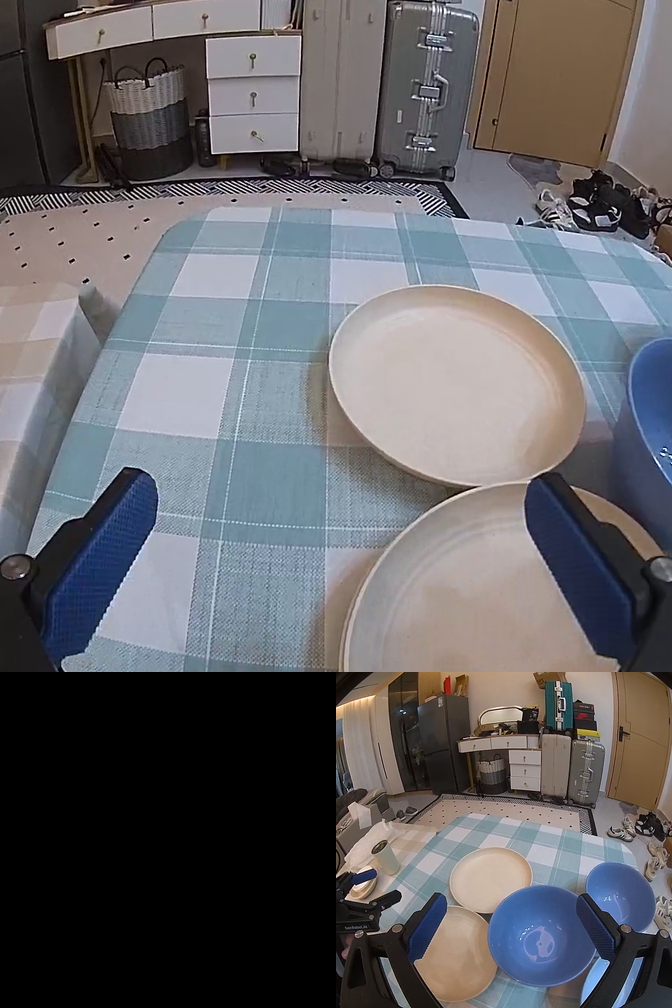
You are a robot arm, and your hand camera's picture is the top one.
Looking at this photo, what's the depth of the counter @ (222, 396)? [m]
0.371
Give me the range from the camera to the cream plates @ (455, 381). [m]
0.396
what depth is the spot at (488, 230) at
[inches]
24.7
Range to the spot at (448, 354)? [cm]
42.0
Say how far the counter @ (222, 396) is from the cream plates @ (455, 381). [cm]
20.7
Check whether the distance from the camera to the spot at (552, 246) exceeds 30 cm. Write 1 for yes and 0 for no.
1
